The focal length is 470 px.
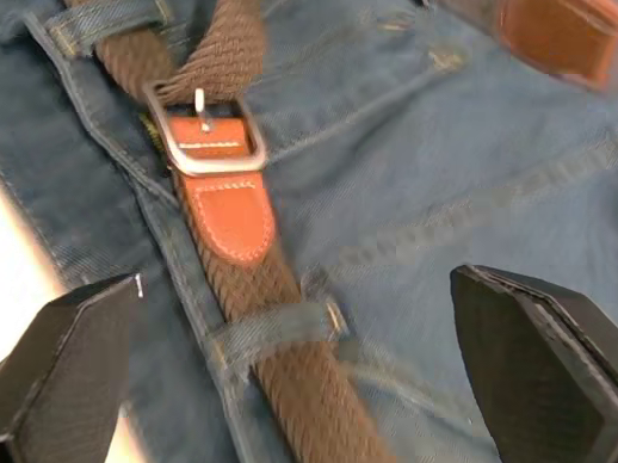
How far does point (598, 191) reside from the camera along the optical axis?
0.242 metres

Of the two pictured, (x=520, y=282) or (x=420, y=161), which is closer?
(x=520, y=282)

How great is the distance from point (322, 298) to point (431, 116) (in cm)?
10.5

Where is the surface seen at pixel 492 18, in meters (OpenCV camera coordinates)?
(0.054, -0.063, 0.142)

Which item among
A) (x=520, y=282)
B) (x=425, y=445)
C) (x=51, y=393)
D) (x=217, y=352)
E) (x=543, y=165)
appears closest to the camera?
(x=51, y=393)

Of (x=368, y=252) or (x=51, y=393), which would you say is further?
(x=368, y=252)

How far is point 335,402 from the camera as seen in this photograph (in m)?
0.149

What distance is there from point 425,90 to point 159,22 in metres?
0.124

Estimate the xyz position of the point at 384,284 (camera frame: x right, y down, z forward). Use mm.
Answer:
(31, 22, 197)

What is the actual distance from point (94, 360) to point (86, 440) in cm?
1.2

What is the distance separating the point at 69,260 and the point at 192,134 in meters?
0.058

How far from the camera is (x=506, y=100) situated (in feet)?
0.793

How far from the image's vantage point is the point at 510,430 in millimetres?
79

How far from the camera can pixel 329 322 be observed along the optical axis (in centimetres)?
16.2

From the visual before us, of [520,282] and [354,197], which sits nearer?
[520,282]

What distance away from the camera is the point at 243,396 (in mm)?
146

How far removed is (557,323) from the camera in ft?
0.232

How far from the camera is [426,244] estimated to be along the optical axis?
21.0 cm

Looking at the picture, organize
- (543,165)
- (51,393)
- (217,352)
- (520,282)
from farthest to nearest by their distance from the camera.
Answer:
(543,165), (217,352), (520,282), (51,393)

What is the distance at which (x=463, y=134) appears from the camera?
229 mm

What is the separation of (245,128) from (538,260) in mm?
152

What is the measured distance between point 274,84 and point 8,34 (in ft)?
0.339

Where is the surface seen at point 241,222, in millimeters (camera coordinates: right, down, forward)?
(-23, -3, 158)
